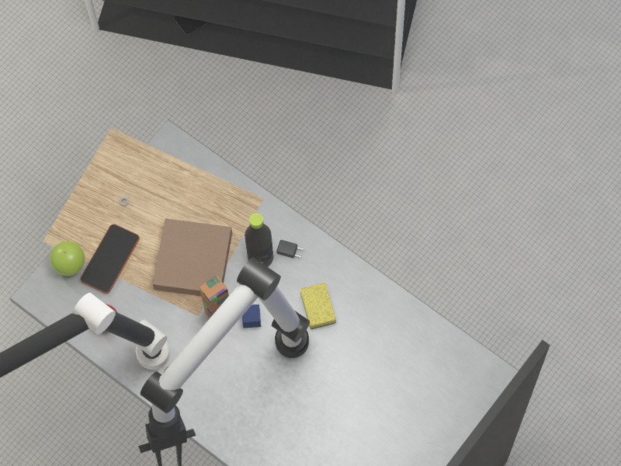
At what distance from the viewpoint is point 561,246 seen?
480.9 centimetres

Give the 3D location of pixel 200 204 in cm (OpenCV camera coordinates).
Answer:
(-25.7, -6.6, 405.2)

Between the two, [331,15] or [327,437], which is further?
[331,15]

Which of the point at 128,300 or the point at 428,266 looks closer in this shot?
the point at 128,300

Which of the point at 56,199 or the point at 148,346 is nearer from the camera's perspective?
the point at 148,346

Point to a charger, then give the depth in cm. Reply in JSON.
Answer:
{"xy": [288, 248], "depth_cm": 398.9}

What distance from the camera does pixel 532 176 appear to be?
488.8cm

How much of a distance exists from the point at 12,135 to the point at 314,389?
1.514 m

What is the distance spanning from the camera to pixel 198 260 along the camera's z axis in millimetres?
3959

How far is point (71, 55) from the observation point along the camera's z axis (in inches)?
198.84

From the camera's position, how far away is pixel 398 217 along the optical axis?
4.849 meters

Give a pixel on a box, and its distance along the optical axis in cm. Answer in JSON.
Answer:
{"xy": [213, 295], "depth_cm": 379.0}

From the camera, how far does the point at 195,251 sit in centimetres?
396.8

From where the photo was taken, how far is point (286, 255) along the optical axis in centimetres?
399.6

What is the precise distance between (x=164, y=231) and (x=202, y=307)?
0.642ft

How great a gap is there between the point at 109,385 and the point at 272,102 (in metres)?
0.950

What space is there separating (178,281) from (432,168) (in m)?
1.194

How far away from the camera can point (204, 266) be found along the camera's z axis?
3954 mm

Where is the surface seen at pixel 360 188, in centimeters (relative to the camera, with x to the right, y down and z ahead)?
(14.1, -12.6, 488.3)
